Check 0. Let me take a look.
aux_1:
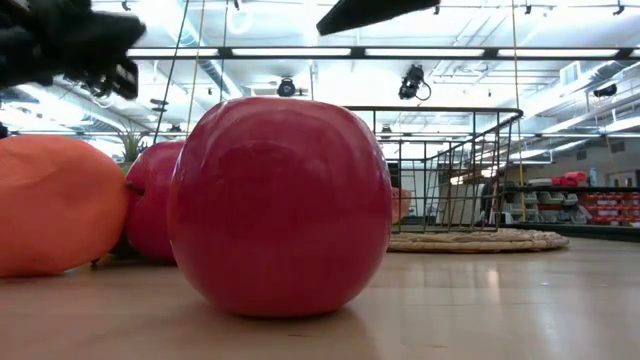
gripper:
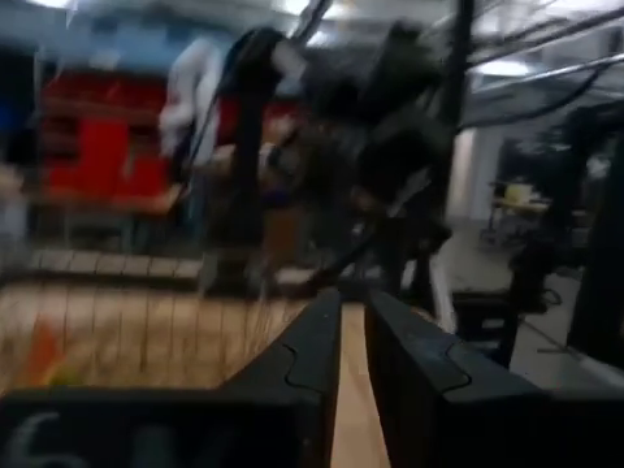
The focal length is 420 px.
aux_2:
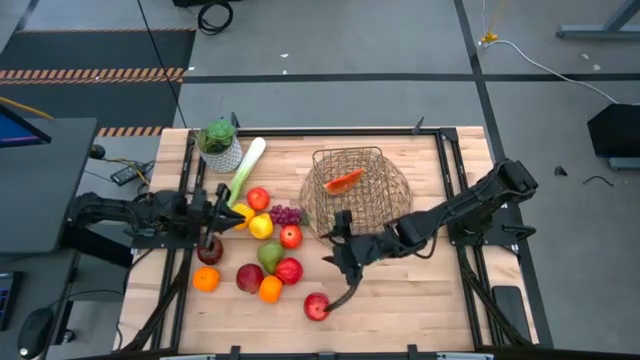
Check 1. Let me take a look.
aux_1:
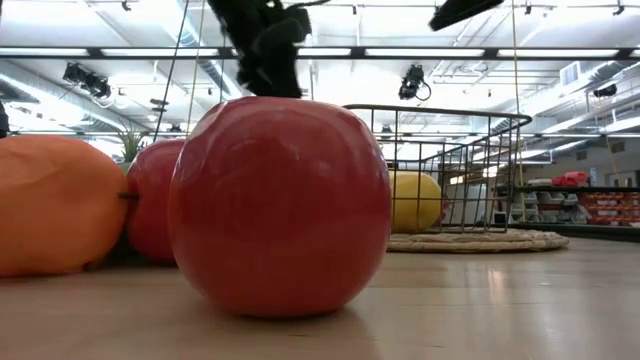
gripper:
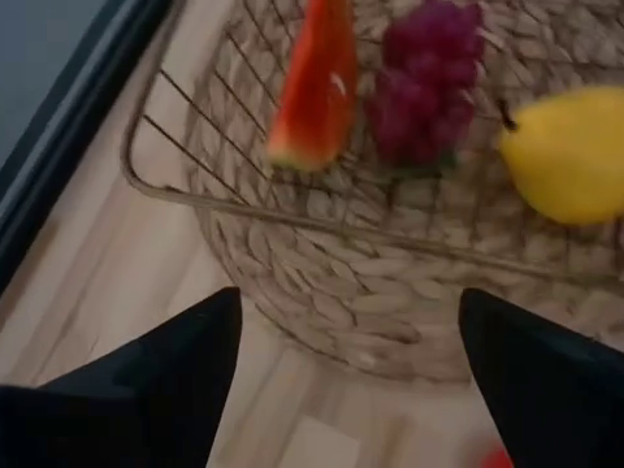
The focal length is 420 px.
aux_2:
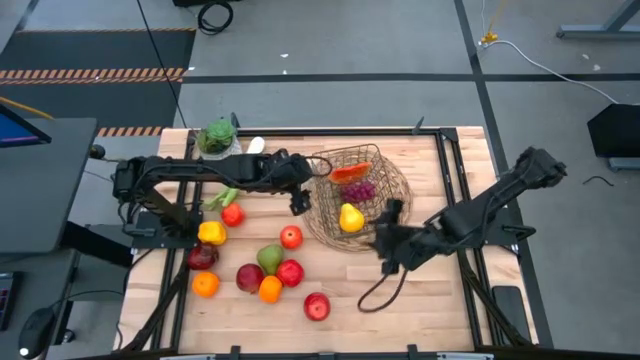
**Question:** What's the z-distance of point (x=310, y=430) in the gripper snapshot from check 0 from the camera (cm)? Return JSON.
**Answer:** {"value_cm": 4}

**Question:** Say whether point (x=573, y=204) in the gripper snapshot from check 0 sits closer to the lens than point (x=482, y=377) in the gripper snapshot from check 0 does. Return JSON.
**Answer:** {"value": false}

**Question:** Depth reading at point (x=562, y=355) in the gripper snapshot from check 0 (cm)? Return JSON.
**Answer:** {"value_cm": 284}

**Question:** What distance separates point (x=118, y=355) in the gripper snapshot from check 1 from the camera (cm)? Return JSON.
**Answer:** {"value_cm": 7}

